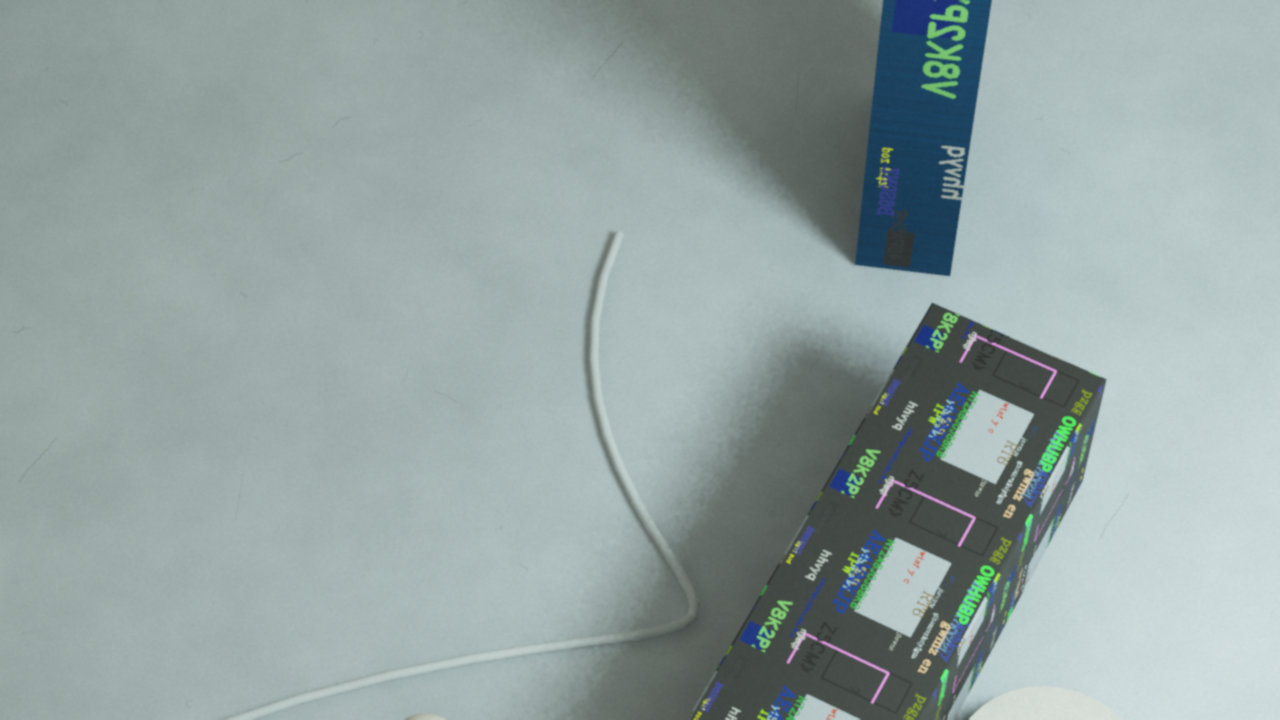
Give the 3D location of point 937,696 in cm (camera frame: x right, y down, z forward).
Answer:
(9.4, 10.7, 102.9)

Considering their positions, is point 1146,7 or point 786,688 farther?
point 1146,7

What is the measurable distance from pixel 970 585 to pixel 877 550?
1.26 inches

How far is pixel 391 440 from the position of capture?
1.153 metres

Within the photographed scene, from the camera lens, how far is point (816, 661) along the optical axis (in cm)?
102.8

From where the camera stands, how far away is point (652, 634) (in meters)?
1.108

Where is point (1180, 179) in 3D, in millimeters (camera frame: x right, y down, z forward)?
(202, -68, 1215)

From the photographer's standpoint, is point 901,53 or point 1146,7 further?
point 1146,7

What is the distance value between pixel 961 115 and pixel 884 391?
0.101 metres

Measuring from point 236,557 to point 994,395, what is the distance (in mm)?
268

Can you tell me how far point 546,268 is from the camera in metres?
1.192

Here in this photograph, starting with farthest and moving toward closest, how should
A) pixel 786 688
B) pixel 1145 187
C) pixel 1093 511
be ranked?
pixel 1145 187 > pixel 1093 511 > pixel 786 688

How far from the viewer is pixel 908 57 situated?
1085mm

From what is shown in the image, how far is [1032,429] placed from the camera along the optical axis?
3.526 ft

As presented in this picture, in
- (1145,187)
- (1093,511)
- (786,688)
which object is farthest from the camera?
(1145,187)

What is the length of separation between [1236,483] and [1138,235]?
0.109 meters

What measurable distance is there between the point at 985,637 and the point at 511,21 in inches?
12.93

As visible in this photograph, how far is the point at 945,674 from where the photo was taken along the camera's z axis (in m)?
1.027

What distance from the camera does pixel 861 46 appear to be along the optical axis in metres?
1.248

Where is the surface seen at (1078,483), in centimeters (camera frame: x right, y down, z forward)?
(15.3, 4.3, 113.4)

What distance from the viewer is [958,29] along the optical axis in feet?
3.508

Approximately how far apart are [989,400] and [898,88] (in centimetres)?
11.1
